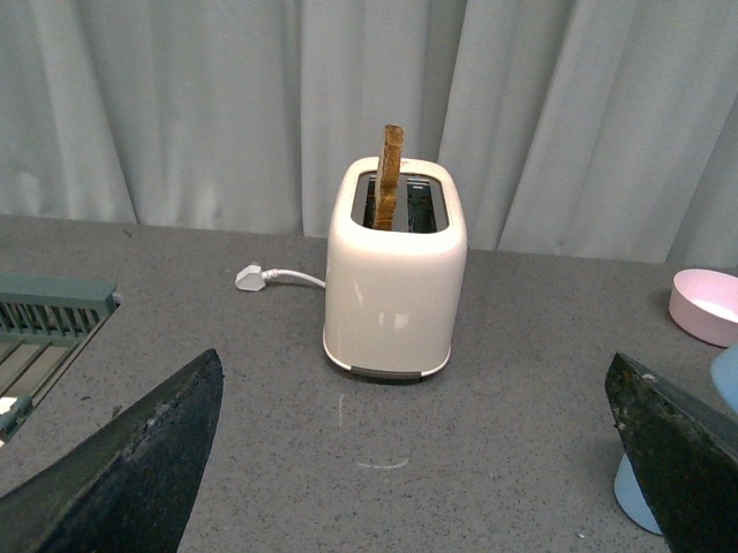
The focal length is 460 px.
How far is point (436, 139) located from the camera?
0.641m

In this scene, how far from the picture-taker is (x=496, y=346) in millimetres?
532

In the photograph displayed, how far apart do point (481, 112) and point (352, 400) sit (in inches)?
15.78

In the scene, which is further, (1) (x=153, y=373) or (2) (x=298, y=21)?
(2) (x=298, y=21)

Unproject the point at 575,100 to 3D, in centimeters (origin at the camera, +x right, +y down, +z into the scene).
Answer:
(26.1, -23.1, 57.6)

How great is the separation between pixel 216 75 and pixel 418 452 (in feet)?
1.723

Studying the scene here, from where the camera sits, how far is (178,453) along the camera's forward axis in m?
0.080

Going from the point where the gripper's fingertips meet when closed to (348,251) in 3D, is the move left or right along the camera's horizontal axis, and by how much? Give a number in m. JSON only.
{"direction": "left", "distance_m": 0.027}

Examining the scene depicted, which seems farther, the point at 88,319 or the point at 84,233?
the point at 84,233

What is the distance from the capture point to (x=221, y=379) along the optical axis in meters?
0.102

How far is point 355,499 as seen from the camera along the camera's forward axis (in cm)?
36.7

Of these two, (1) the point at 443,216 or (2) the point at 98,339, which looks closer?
(1) the point at 443,216

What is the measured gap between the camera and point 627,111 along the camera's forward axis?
1.947 feet

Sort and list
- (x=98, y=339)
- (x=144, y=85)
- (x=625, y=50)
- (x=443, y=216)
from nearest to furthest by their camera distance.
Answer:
(x=443, y=216) < (x=98, y=339) < (x=625, y=50) < (x=144, y=85)

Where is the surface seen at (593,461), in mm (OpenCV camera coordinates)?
(202, 160, 410)

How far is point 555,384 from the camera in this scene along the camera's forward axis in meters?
0.486

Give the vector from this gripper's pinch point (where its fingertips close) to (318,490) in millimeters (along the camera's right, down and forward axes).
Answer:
(-51, 149, 270)

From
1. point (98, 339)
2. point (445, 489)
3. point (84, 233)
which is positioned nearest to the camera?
point (445, 489)

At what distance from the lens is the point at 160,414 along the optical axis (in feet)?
0.250

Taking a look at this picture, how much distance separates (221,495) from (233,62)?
51.0 centimetres

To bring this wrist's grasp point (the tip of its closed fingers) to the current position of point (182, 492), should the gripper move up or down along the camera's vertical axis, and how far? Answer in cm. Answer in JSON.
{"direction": "down", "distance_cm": 2.0}

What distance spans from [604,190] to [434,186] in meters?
0.311

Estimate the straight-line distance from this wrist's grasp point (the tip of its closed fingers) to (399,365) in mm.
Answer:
356

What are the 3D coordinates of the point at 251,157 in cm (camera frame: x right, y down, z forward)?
(-16.9, -18.3, 66.5)

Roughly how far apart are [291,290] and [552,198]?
1.289ft

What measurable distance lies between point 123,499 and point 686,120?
731mm

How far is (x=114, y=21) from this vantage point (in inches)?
22.88
